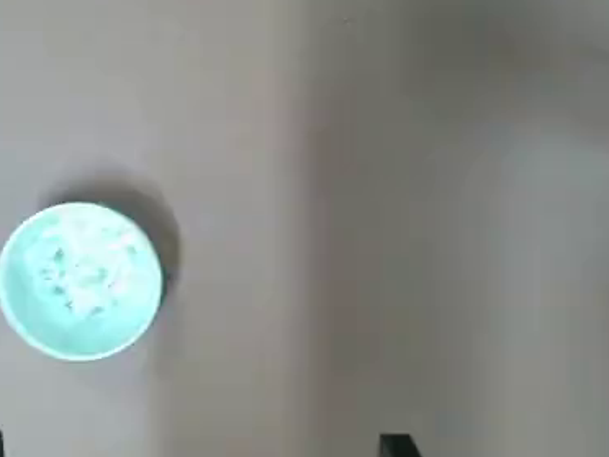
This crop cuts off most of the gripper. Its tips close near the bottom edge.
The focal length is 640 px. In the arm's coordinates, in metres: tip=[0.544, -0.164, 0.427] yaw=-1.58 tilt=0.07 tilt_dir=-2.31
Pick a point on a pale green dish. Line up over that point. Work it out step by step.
Pale green dish: pixel (79, 269)
Where the gripper would land: (203, 211)
Error right in the image ≈ -0.112 m
Error up in the image ≈ -0.048 m
Image right, in the arm's axes = (cos(yaw), sin(yaw)) = (cos(-1.58), sin(-1.58)) = (-0.009, -1.000)
Image up, in the arm's axes = (-sin(yaw), cos(yaw)) = (1.000, -0.009)
Move = error right × image right + error up × image up = -0.112 × (-0.009, -1.000) + (-0.048) × (1.000, -0.009) = (-0.047, 0.112) m
New position = tip + move = (0.544, -0.164) + (-0.047, 0.112) = (0.497, -0.052) m
Length of the move = √((-0.047)² + 0.112²) = 0.121 m
Lined up before the move (within 0.02 m)? 0.121 ≥ 0.02, so no
